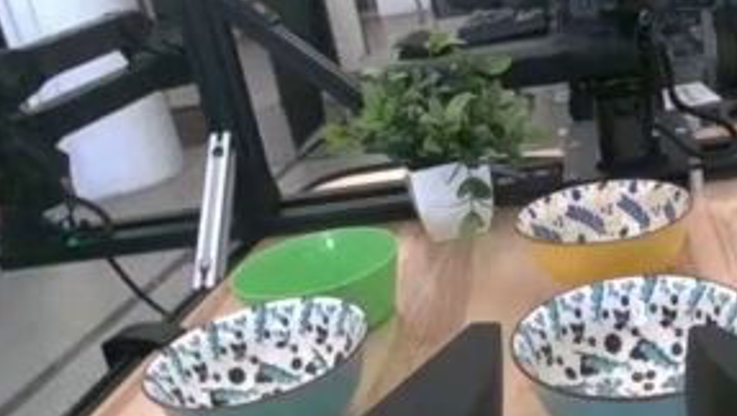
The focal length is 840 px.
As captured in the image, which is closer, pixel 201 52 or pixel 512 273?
pixel 512 273

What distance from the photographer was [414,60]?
2.349ft

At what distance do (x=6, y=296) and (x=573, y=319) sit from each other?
3.438 metres

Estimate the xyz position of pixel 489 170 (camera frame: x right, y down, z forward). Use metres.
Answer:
(0.101, -0.031, 0.692)

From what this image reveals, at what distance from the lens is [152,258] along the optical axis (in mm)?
871

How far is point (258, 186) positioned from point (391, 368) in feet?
1.108

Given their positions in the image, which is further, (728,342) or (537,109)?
(537,109)

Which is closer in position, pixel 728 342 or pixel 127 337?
pixel 728 342

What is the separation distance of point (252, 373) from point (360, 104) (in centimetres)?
31.6

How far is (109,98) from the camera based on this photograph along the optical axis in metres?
0.882

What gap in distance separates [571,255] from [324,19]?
3732 mm

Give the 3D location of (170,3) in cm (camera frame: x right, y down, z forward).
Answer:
(-16.7, -17.7, 77.0)

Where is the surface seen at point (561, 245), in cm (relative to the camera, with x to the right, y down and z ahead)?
(12.0, 2.3, 51.3)

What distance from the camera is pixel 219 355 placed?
508 millimetres

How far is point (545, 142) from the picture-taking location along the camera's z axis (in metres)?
0.740

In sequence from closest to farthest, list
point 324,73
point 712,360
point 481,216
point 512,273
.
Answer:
point 712,360 → point 512,273 → point 481,216 → point 324,73

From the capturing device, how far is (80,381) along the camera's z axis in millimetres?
621

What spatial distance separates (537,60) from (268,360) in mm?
356

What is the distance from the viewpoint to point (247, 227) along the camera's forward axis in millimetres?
823

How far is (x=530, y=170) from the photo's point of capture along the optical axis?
0.766 m

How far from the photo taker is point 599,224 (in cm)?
59.6

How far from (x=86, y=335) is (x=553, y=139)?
2.501 metres

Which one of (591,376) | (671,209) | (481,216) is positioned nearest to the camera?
(591,376)
